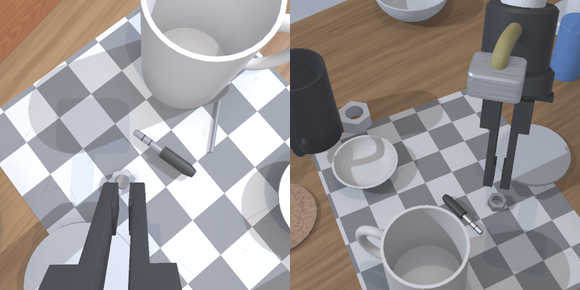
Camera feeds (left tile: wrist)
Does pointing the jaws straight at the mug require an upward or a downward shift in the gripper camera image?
Up.
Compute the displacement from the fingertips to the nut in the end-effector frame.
0.2 centimeters right, 0.5 centimeters up, 2.6 centimeters forward.
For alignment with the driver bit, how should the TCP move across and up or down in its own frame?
8.1 centimeters right, 4.1 centimeters up.
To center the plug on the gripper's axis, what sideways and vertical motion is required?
3.6 centimeters right, 2.0 centimeters up.
